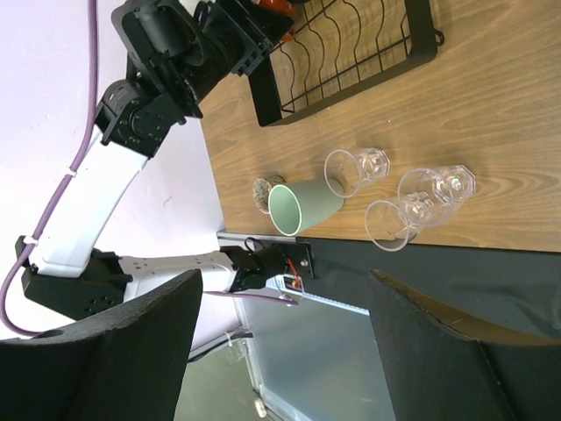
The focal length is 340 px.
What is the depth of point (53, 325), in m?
0.767
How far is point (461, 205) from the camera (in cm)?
37.6
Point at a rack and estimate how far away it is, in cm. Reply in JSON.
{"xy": [349, 46], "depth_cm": 45.9}
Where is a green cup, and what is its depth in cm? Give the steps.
Position in the image: (301, 205)
Endpoints: (271, 217), (329, 187)
Span in pixels = sqrt((329 - 271)^2 + (217 - 187)^2) = 65 px
Actual span: about 10.1 cm
Distance = focal length * actual span / span in pixels = 340 * 10.1 / 65 = 52.8 cm
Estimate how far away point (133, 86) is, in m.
0.368
